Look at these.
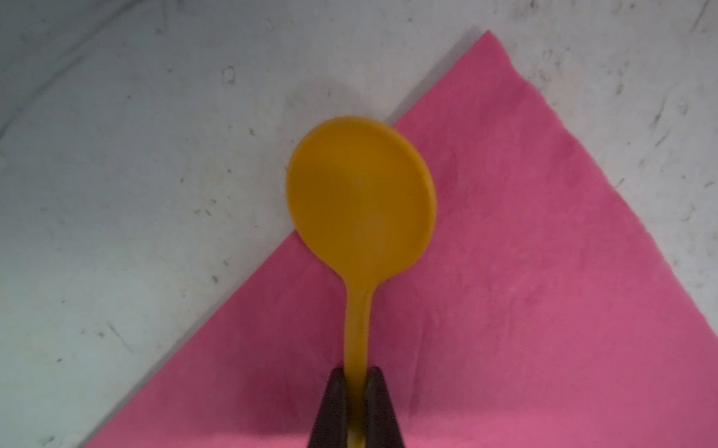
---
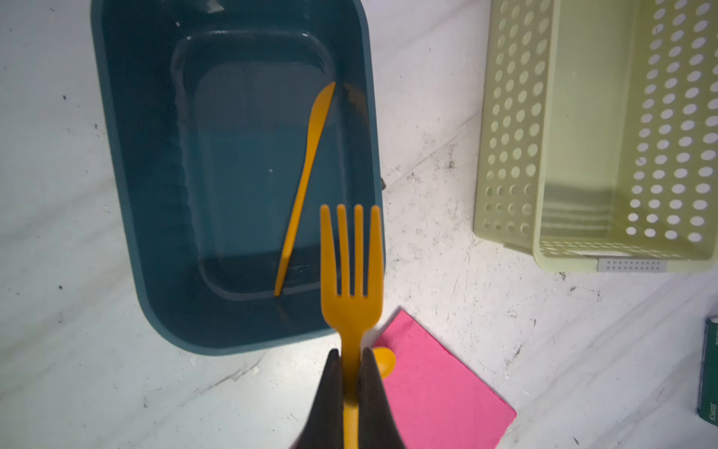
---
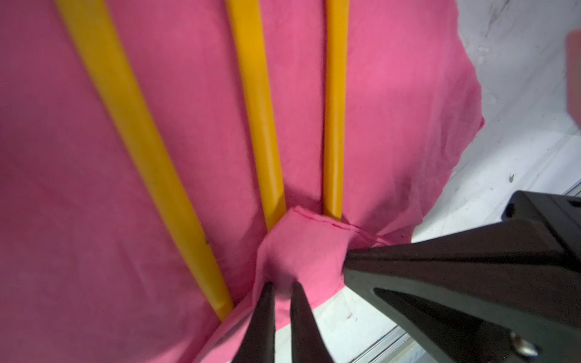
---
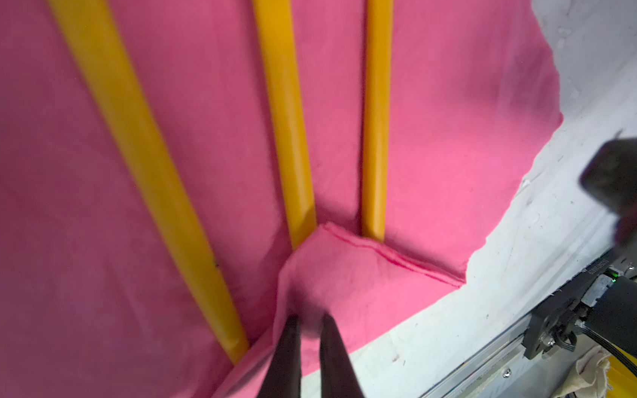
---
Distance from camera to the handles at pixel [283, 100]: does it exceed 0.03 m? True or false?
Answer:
true
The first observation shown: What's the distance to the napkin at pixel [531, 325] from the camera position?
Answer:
Approximately 0.096 m.
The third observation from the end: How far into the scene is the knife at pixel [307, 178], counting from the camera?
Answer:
0.231 m or so.
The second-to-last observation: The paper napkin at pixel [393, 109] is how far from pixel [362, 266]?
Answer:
About 0.071 m, straight-line.
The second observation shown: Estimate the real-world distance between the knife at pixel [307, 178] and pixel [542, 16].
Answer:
Straight line: 0.221 m.
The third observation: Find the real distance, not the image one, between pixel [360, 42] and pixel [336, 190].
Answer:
They're about 0.051 m apart.
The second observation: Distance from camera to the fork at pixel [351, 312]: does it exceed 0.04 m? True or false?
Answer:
true
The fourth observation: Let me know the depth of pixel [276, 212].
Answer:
I'd estimate 0.075 m.
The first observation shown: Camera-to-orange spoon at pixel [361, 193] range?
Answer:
That's 0.077 m.
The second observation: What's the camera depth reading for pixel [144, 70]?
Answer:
Maybe 0.176 m.
